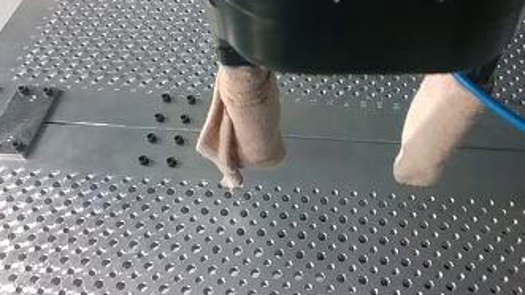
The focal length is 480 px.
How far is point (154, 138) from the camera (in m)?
0.543
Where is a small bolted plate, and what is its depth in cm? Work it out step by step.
Pixel: (10, 141)
Endpoints: (1, 157), (42, 87)
Apparent span = √((42 - 1)² + (157 - 87)²) = 81 px
Physical span ≈ 9.8 cm
Depth = focal length · physical span / apparent span = 480 · 9.8 / 81 = 58.1 cm
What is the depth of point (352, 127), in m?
0.556
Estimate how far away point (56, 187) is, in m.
0.504
